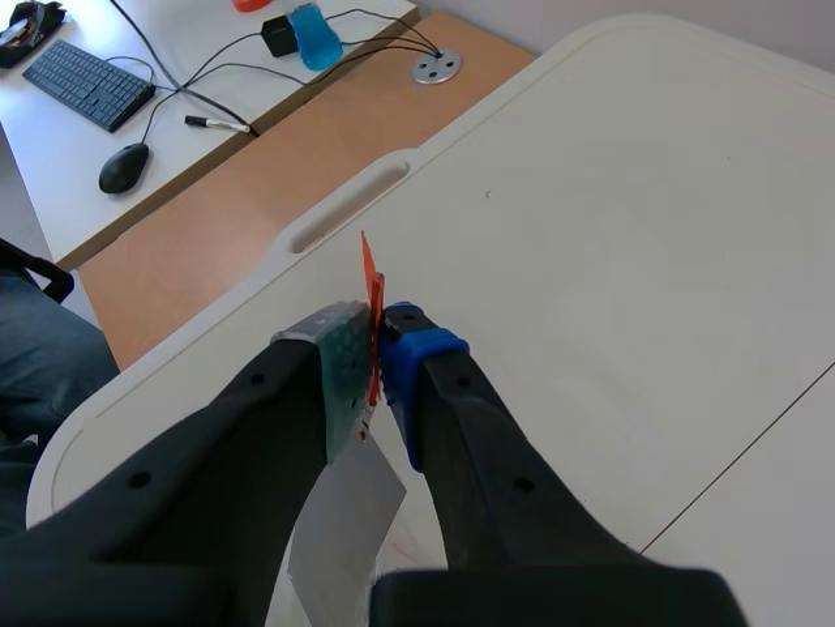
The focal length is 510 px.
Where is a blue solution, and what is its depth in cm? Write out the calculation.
Location: (320, 46)
Edge pixels: (299, 44), (330, 29)
Span in the image = √((330 − 299)² + (44 − 29)²) = 34 px
Real span ≈ 5.5 cm
Depth = focal length × real span ÷ span in the image = 510 × 5.5 ÷ 34 = 82.5 cm
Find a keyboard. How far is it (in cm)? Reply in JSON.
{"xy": [91, 85], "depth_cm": 94.7}
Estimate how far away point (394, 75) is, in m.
0.778
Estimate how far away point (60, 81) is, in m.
0.989
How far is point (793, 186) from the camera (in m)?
0.280
